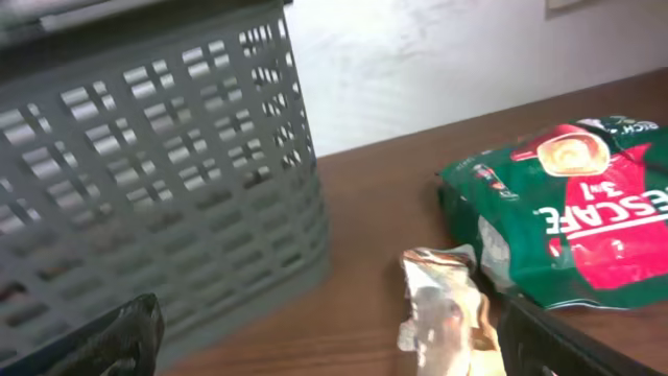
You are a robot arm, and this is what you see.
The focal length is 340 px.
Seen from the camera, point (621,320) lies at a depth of 24 centimetres.
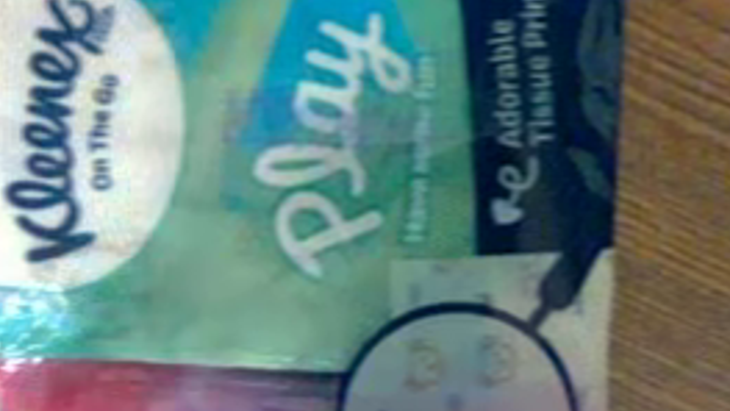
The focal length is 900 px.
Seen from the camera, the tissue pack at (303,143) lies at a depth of 10 centimetres.
